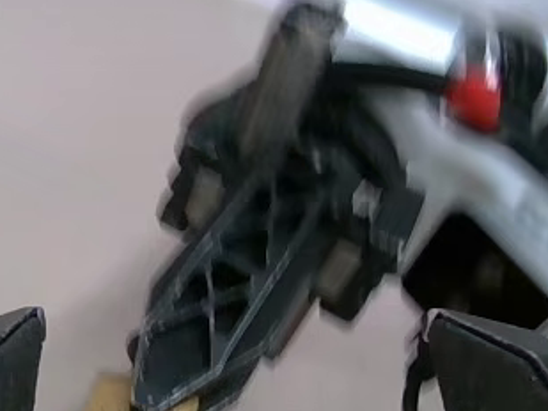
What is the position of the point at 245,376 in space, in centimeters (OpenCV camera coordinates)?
(-0.6, 3.6, 14.5)

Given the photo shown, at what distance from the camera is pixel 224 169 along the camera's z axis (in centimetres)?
17.9

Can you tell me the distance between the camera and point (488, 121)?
7.39 inches

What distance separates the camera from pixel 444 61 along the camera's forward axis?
0.619ft

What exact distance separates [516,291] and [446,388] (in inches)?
3.82

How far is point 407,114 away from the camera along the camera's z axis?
0.190m

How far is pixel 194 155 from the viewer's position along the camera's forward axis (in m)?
0.182

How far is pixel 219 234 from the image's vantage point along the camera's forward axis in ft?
0.510

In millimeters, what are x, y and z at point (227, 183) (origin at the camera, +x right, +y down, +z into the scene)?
(-12, -5, 175)

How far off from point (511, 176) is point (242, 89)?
7.0 cm

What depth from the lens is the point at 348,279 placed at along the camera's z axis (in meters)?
0.185

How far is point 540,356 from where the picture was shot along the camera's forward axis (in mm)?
82

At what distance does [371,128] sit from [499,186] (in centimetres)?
3.4

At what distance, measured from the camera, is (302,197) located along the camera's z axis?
0.173 meters

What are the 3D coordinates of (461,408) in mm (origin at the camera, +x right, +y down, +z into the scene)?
(25, 28, 97)
